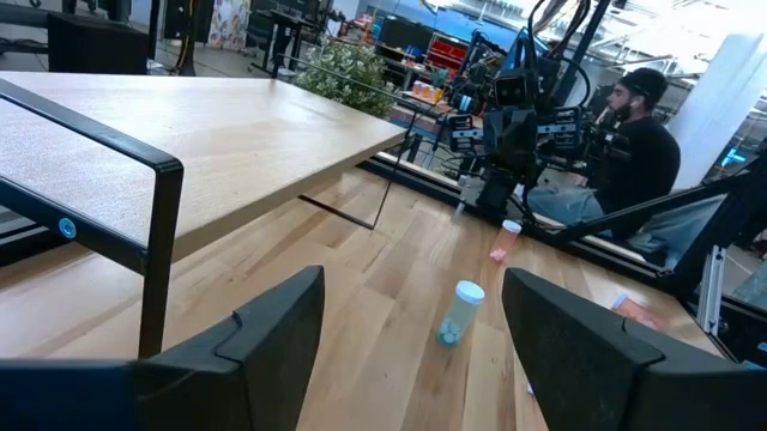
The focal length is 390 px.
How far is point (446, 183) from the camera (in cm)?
80.7
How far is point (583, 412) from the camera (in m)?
0.07
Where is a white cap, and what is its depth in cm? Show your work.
Location: (470, 292)
Opposite edges: (456, 286), (483, 299)
Size in pixels = sqrt((483 - 456)^2 + (299 - 286)^2) = 30 px
Actual size ≈ 2.6 cm
Distance = focal length * actual size / size in pixels = 390 * 2.6 / 30 = 33.8 cm
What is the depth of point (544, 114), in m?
0.58
